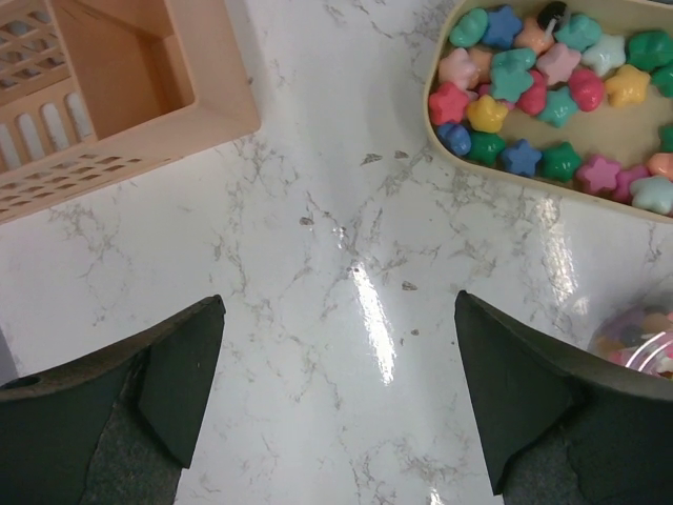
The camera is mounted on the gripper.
When the spot at pixel (x=68, y=124) and the spot at pixel (x=190, y=423) are compared by camera distance, the farther is the spot at pixel (x=68, y=124).
Looking at the spot at pixel (x=265, y=367) and the spot at pixel (x=495, y=462), the one further back is the spot at pixel (x=265, y=367).
From the lens, the spot at pixel (x=504, y=481) is about 0.104 m away.
